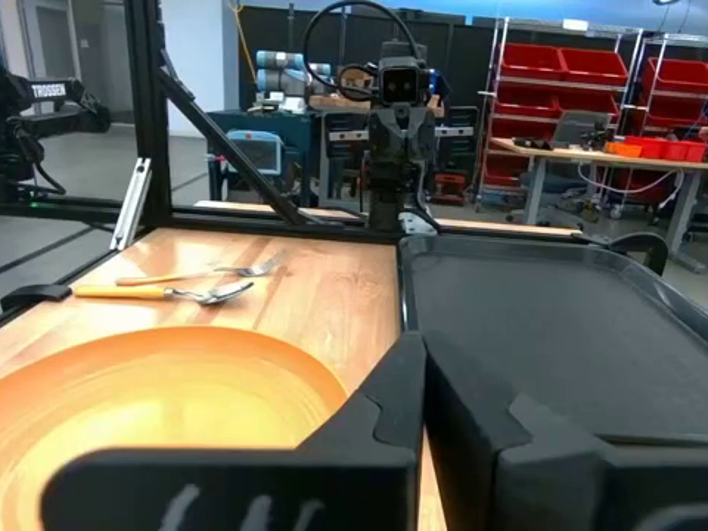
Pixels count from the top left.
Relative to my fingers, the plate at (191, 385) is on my left.
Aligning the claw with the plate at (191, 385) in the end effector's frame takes 152 millimetres left and 160 millimetres down.
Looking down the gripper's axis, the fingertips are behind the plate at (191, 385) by 219 millimetres.
